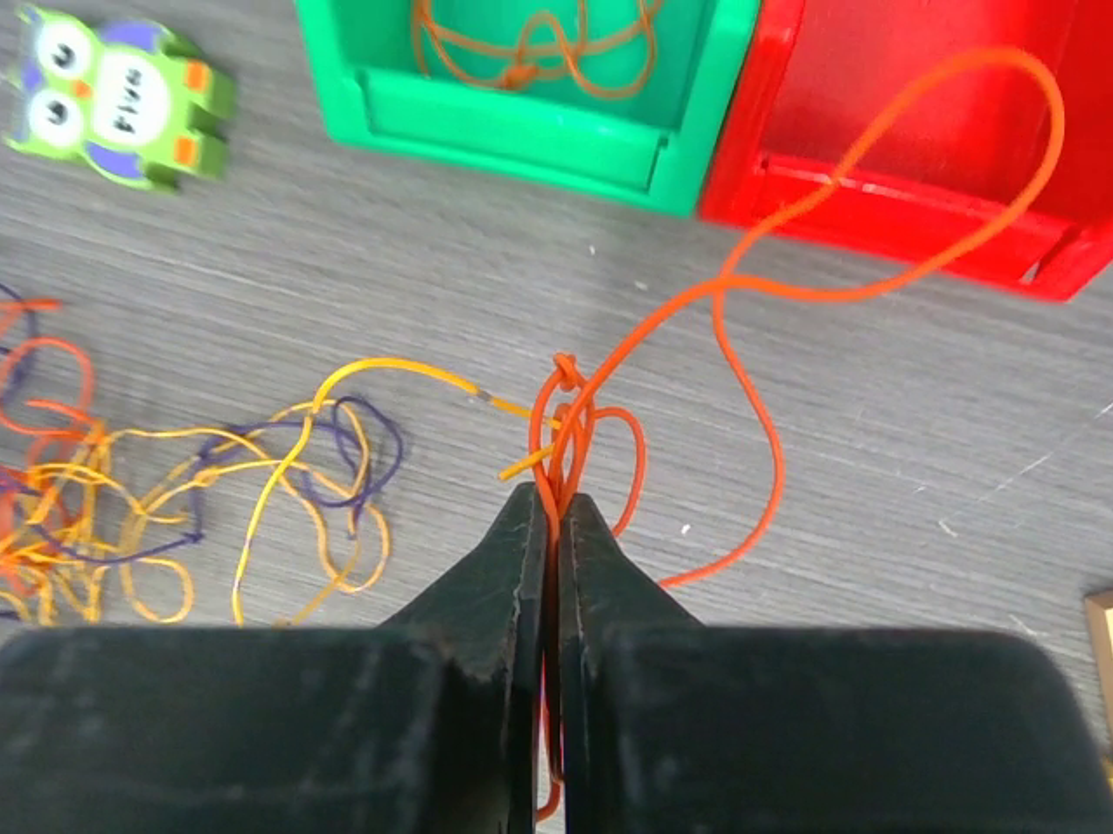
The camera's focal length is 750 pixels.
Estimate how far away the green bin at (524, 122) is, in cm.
22.8
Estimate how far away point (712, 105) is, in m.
0.203
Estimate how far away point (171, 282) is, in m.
0.282
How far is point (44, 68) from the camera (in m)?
0.255
